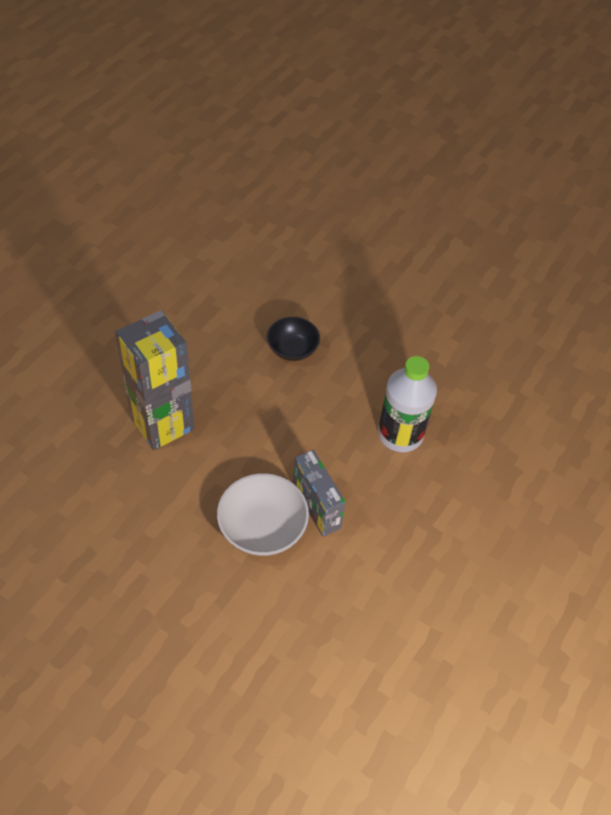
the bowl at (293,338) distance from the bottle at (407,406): 0.3 m
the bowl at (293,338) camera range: 1.4 m
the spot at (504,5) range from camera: 1.9 m
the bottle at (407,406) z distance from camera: 1.2 m
